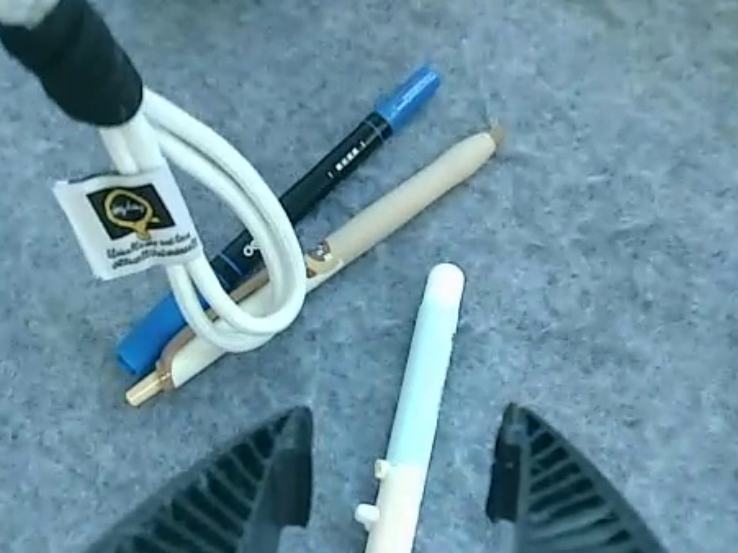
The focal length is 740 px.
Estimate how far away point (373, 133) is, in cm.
24.2
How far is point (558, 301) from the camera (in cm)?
21.9
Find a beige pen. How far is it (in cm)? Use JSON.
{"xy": [413, 190], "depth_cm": 23.1}
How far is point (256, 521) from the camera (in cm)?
10.3
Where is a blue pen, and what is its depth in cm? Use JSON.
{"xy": [346, 157], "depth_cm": 24.0}
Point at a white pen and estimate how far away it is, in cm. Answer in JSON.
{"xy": [429, 354], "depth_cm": 21.0}
